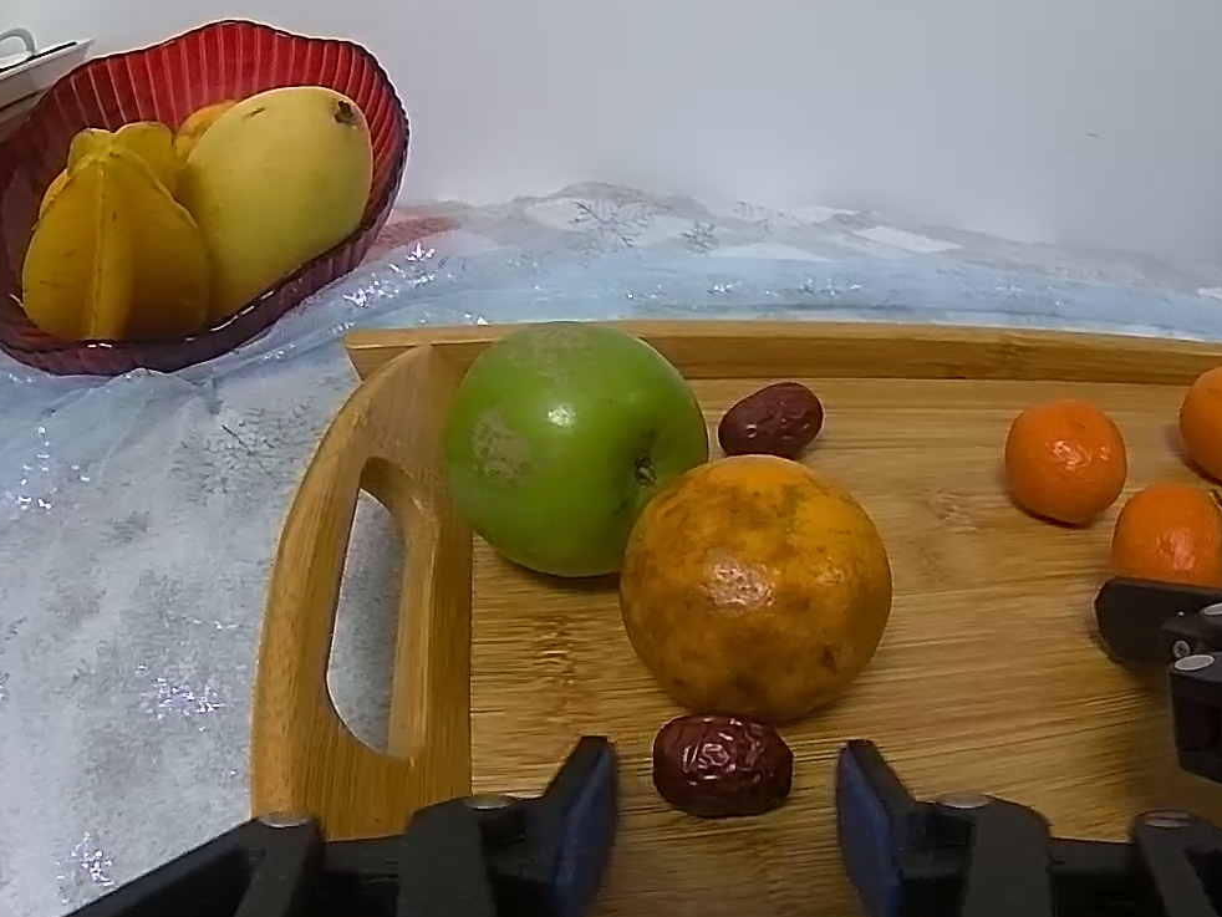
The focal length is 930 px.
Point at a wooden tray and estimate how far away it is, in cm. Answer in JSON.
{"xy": [390, 449], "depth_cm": 21.8}
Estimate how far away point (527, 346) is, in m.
0.195
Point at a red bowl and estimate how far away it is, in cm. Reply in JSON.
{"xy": [178, 64], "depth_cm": 36.6}
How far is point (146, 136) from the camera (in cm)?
24.9
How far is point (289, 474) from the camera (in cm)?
25.5
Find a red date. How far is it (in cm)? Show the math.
Location: (722, 767)
Edge pixels: (653, 765), (792, 770)
Span in the image = √((792 − 653)² + (770 − 765)²) = 139 px
Actual span ≈ 2.5 cm
Depth = focal length × actual span / span in the image = 930 × 2.5 / 139 = 16.7 cm
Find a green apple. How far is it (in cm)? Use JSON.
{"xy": [573, 447], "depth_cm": 18.8}
